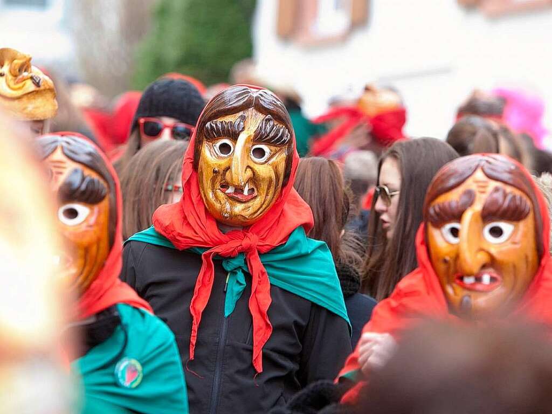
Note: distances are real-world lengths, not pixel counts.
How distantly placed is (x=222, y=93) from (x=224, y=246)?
520mm

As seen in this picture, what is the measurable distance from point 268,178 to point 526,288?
4.83ft

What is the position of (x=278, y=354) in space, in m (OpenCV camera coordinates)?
(0.01, 0.48, 5.49)

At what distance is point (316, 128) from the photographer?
12.5 meters

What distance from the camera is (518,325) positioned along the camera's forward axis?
3.53m

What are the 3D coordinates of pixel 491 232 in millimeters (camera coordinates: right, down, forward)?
(536, 62, 4196)

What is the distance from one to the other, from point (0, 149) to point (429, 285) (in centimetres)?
137

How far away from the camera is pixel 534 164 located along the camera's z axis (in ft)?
32.0

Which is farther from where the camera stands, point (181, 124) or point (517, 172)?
point (181, 124)

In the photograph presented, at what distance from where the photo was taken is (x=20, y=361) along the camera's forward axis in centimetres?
332

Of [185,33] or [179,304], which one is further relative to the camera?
[185,33]

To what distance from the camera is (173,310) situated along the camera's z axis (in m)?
5.49

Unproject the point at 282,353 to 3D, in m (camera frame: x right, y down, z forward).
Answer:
(0.02, 0.48, 5.52)

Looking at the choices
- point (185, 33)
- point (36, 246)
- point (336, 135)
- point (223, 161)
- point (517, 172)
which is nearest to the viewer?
point (36, 246)

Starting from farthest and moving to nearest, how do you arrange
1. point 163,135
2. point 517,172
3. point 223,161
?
point 163,135
point 223,161
point 517,172

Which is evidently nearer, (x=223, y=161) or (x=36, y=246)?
(x=36, y=246)

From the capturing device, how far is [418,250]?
173 inches

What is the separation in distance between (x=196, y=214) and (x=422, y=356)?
2.33 meters

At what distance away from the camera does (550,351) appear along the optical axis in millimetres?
3376

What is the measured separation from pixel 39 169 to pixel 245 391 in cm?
185

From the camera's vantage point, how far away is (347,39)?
20219mm

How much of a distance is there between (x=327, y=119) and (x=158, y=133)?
339 centimetres

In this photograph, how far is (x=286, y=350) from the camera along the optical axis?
549 centimetres
